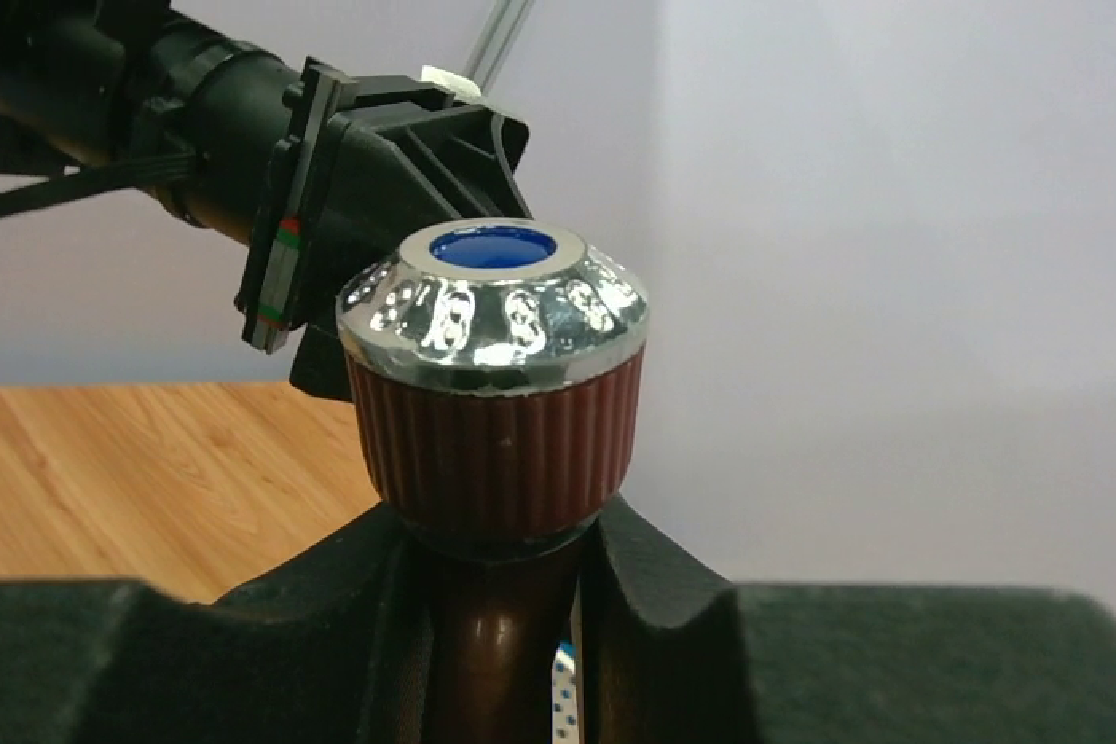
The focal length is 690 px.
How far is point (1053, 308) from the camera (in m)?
0.626
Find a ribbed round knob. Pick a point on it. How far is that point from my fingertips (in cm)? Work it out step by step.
Where the fingertips would meet: at (513, 468), depth ≈ 14.9 cm
Ribbed round knob: at (493, 322), depth ≈ 7.2 cm
Forward = object depth - fingertip depth = 7.2 - 14.9 = -7.7 cm
Right of the fingertips ≈ 0.1 cm
Down from the fingertips ≈ -2.5 cm
Distance = sqrt(forward^2 + right^2 + down^2) = sqrt((-7.7)^2 + 0.1^2 + (-2.5)^2) = 8.1 cm
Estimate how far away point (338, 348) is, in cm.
18.6
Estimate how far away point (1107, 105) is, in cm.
60.5
